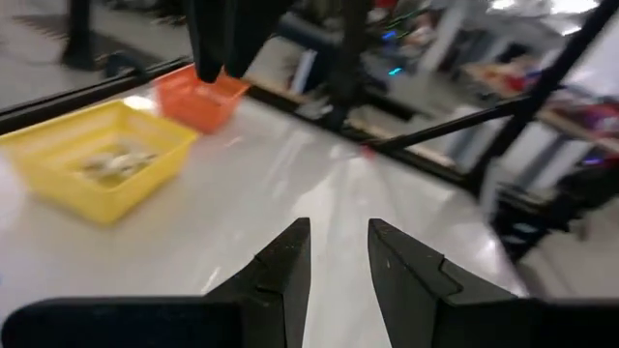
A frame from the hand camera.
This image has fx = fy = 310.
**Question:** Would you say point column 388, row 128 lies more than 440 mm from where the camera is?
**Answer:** yes

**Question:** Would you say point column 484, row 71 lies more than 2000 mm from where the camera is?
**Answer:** yes

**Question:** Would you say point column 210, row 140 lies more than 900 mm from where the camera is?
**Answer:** no

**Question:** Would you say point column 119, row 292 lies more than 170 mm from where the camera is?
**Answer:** yes

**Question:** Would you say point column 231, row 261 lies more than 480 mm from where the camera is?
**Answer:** no

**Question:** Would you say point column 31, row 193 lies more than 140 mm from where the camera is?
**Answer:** yes

